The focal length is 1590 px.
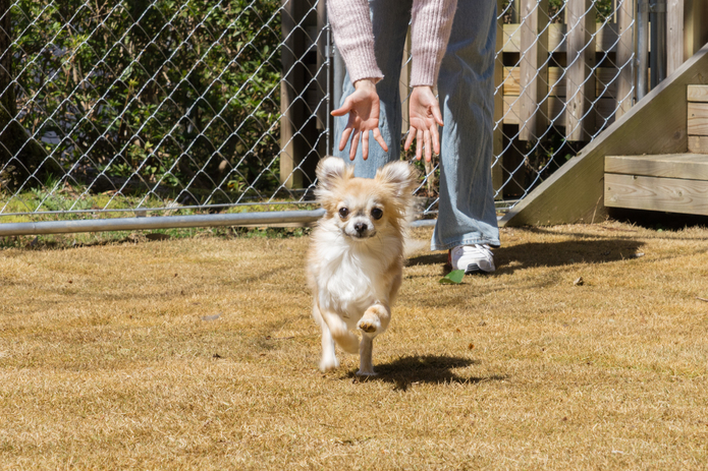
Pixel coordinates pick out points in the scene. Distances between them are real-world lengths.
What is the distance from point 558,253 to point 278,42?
497cm

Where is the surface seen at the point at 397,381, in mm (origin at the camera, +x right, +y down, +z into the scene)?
(126, 422, 4562)

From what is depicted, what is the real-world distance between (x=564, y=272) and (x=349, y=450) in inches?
165

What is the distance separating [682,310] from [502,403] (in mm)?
2079

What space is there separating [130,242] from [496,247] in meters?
2.35

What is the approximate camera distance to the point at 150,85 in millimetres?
13312

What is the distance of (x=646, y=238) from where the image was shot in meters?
9.03

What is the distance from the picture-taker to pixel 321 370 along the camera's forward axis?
15.8ft

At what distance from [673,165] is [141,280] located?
337 centimetres

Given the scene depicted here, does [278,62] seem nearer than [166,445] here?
No

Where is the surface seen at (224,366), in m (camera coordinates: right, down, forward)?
(-0.39, 0.40, 4.80)

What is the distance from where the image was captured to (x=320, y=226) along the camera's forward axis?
4.98m

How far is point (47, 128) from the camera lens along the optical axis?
12602 millimetres

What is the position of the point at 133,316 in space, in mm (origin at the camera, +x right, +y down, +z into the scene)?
(-860, 318, 6195)

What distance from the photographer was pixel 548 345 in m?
5.22

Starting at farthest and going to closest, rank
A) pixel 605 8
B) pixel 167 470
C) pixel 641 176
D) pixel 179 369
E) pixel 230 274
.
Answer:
1. pixel 605 8
2. pixel 641 176
3. pixel 230 274
4. pixel 179 369
5. pixel 167 470

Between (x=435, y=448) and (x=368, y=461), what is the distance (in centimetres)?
19

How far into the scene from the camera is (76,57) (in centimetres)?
1258

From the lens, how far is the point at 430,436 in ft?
12.0

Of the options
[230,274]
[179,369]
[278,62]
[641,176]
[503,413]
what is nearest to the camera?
[503,413]

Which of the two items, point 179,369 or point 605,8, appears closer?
point 179,369

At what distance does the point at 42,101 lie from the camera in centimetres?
1266
